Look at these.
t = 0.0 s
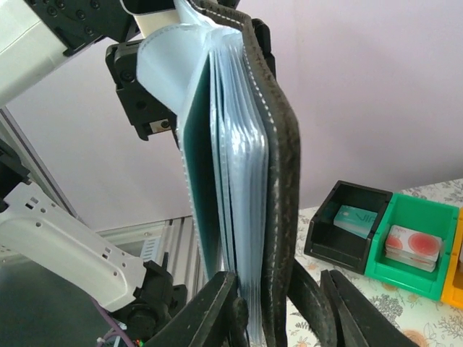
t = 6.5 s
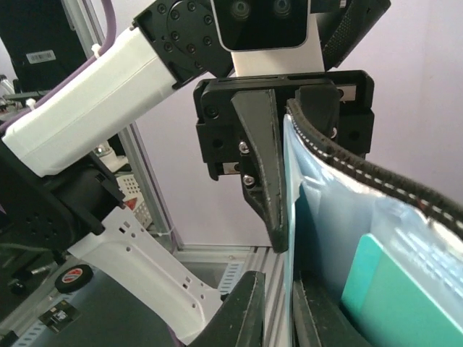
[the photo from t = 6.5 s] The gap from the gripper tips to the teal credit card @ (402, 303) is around 41 millimeters.
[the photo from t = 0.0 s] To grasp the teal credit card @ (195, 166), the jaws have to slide left.
